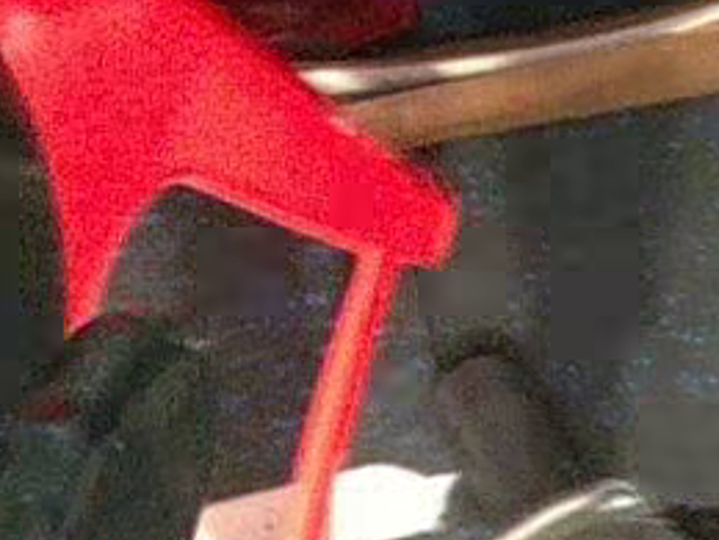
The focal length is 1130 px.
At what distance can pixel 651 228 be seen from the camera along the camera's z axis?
27.25 inches

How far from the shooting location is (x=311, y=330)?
65.0 cm

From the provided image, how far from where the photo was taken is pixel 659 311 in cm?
68.5

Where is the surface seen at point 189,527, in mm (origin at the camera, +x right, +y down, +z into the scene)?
(-14, 21, 95)

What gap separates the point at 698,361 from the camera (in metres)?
0.68

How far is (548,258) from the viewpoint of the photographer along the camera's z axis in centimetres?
69.9

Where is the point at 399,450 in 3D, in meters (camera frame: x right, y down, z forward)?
(0.026, 0.111, 0.698)

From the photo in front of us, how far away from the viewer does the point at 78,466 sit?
0.236 ft

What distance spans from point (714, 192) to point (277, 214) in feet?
1.17

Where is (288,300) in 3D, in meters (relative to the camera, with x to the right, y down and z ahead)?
(-0.039, 0.018, 0.661)

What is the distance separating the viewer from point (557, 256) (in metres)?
0.70

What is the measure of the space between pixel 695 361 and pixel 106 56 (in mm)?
471

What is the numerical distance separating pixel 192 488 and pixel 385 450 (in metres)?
0.61

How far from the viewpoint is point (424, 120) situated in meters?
0.68

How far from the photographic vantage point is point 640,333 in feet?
2.25
